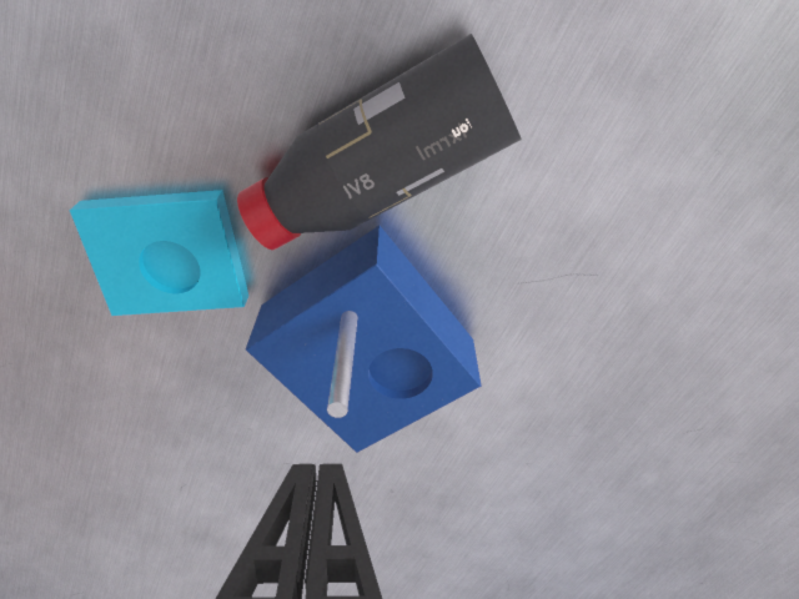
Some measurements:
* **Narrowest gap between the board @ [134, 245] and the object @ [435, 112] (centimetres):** 1.7
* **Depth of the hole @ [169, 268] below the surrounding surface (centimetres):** 0.5
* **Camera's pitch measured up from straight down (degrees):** 32
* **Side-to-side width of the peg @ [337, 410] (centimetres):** 0.8
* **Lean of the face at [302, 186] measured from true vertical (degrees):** 58
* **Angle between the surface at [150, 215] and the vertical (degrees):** 90
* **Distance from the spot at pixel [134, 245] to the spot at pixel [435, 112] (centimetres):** 16.3
